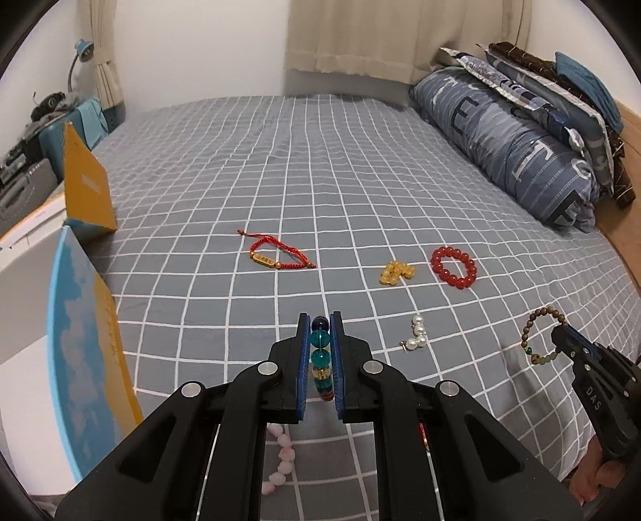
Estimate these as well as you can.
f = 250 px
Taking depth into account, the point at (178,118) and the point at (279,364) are 1036 millimetres apart.
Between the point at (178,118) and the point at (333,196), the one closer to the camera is the point at (333,196).
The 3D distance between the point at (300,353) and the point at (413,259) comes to 265 millimetres.
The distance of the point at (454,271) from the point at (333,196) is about 234 millimetres.
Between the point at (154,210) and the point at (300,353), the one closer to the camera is the point at (300,353).
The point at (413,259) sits 310 millimetres from the camera.
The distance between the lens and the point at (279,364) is 80 millimetres.
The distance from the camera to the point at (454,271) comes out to 300 millimetres.
